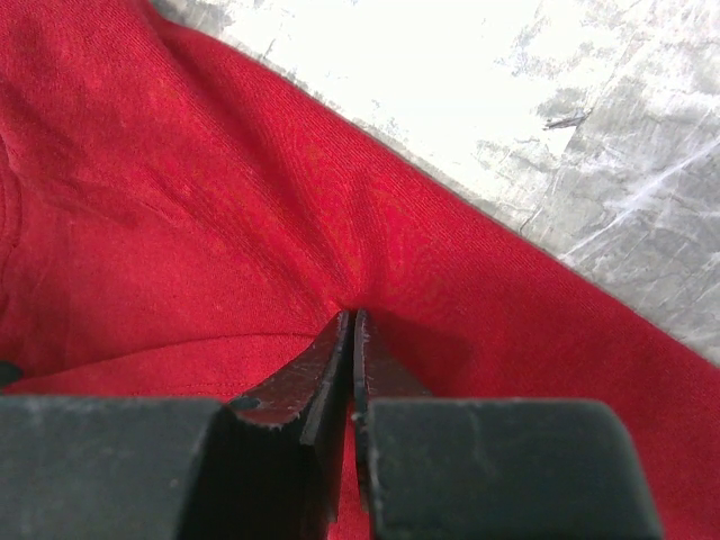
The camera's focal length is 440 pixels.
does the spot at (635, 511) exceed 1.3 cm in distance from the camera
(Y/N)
Y
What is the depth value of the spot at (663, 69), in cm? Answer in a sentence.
The spot at (663, 69) appears at a camera distance of 10.6 cm.
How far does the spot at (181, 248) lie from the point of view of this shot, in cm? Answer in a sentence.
Seen from the camera, the spot at (181, 248) lies at a depth of 16.0 cm.
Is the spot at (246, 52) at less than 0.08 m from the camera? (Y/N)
N
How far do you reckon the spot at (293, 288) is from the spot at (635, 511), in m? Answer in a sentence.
The distance separating the spot at (293, 288) and the spot at (635, 511) is roughly 0.129 m.
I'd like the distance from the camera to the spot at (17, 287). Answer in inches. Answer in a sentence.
The range from the camera to the spot at (17, 287) is 8.3 in.
